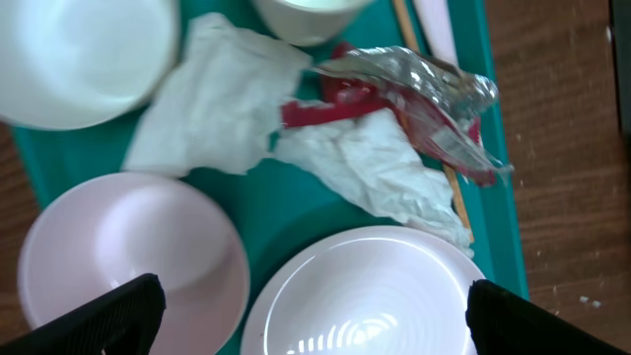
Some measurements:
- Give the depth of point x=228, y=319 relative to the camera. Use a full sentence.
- Relative to the camera, point x=228, y=319 sits at a depth of 7.7 in.
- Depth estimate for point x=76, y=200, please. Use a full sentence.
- Point x=76, y=200 is at a depth of 6.7 in.
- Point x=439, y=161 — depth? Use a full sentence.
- Measured from the camera, point x=439, y=161 is 8.6 in away.
